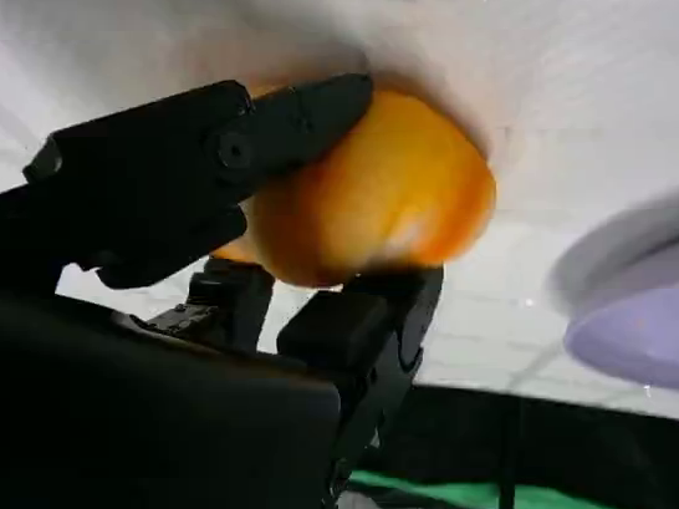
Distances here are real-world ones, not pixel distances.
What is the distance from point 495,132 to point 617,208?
5.8 cm

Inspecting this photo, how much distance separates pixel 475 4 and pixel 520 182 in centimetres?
7.0

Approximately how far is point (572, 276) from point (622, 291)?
54 mm

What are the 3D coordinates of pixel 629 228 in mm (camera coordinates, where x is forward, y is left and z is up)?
(172, -104, 9)

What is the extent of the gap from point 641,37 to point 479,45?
0.033 meters

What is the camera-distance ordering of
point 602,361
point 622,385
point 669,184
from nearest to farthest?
point 669,184
point 602,361
point 622,385

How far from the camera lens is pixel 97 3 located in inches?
4.77

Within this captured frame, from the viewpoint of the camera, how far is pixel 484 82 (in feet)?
0.401

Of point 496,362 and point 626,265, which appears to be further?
point 496,362

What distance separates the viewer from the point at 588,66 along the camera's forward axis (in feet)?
0.367

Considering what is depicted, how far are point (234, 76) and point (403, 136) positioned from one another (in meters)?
0.057

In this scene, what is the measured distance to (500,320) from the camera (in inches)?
11.37

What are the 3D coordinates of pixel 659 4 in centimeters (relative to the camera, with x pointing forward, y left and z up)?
(9.5, -6.3, 5.0)

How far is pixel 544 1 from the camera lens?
0.099m

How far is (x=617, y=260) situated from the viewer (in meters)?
0.195

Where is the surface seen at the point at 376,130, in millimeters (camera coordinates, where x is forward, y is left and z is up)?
(106, -8, 27)

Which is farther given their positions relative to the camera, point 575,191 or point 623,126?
point 575,191

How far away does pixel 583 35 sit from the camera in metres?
0.104

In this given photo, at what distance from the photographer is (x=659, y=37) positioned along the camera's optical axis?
4.01 inches

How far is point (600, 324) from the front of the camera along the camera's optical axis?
0.752ft

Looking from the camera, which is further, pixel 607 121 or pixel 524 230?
pixel 524 230

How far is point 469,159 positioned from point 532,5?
37mm

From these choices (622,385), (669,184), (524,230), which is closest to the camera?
(669,184)
